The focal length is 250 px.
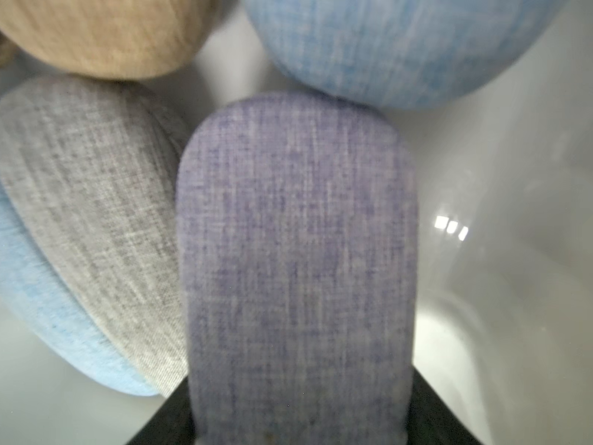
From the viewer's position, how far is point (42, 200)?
0.221 ft

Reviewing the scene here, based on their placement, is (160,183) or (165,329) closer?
(160,183)

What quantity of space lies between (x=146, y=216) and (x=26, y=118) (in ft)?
0.116

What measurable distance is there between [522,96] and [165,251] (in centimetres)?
9.8

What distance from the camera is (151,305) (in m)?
0.079

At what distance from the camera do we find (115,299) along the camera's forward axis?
7.8 cm

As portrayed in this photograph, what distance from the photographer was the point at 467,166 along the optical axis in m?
0.070

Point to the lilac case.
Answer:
(297, 250)

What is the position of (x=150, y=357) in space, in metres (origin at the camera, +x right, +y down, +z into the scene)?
(-0.053, 0.046, 0.092)

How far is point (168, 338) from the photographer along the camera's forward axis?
8.6 cm

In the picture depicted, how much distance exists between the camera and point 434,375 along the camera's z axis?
120mm

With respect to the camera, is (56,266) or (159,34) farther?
(56,266)

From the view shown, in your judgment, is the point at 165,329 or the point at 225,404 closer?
the point at 225,404

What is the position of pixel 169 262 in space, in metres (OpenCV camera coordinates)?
(-0.036, 0.011, 0.071)

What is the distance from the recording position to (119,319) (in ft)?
0.271

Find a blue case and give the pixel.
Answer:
[397,46]

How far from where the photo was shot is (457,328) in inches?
4.01

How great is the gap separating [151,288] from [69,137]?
0.042 m

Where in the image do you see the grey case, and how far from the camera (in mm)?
[85,208], 66 mm

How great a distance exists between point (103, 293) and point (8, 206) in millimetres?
33
